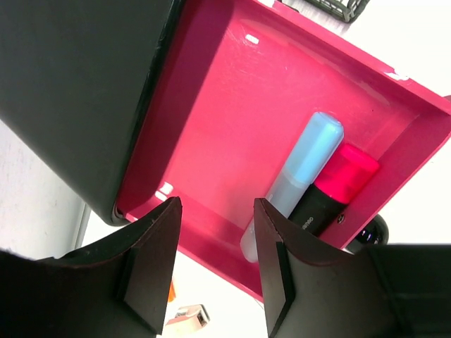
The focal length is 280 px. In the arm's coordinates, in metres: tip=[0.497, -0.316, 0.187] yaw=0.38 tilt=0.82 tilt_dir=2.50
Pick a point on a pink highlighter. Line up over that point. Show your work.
Pink highlighter: at (349, 168)
Where the gripper would land: (257, 181)
Gap right in the picture ~ 0.060 m
Gap up in the picture ~ 0.015 m
Picture right, in the arm's axes = (cos(yaw), sin(yaw)) = (cos(0.38), sin(0.38)) = (0.929, 0.371)
Picture up, in the arm's axes = (-sin(yaw), cos(yaw)) = (-0.371, 0.929)
Move = gap right * picture right + gap up * picture up = 0.060 * (0.929, 0.371) + 0.015 * (-0.371, 0.929) = (0.050, 0.036) m
New position = tip + move = (0.497, -0.316) + (0.050, 0.036) = (0.547, -0.280) m
Distance to move = sqrt(0.050**2 + 0.036**2) = 0.062 m
Lined up already (within 0.02 m)? 0.062 >= 0.02, so no
